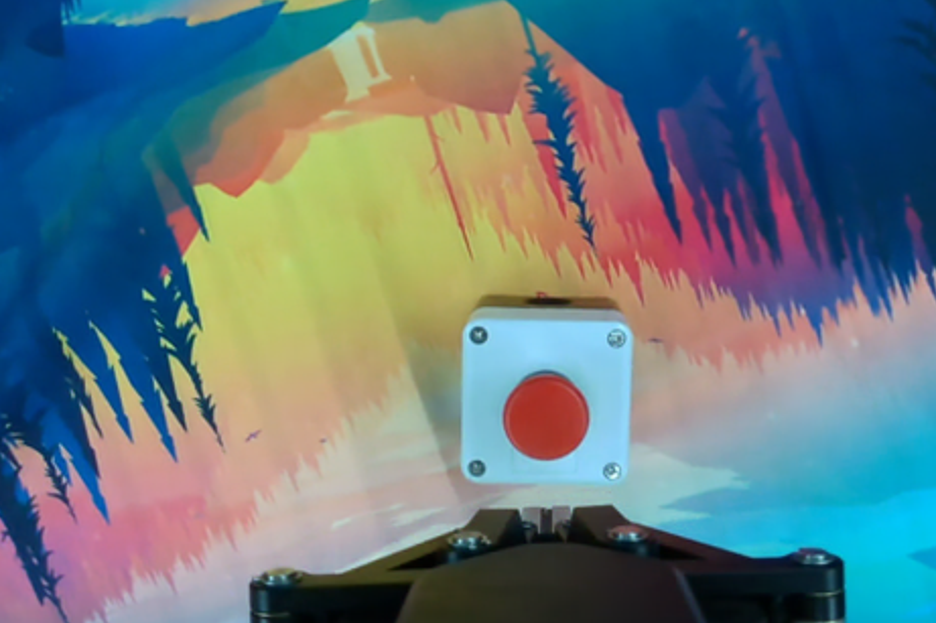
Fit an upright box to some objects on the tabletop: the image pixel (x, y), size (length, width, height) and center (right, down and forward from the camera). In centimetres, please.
1. white red button box: [547, 382], [7.5, 7.1, 8.9], [3.5, 3.2, 40.6] cm

